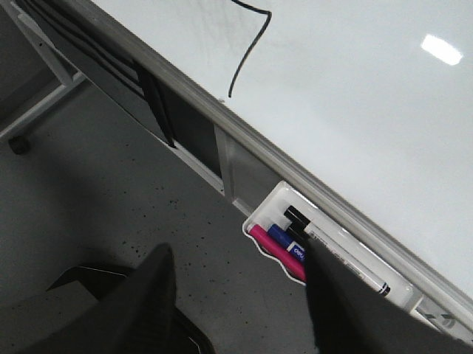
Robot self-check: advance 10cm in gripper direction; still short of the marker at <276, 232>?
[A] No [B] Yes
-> [B]
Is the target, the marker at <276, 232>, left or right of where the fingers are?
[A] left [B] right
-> [B]
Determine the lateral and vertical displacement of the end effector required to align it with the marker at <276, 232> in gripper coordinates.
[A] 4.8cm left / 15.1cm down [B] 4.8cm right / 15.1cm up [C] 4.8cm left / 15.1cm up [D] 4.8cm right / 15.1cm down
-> [D]
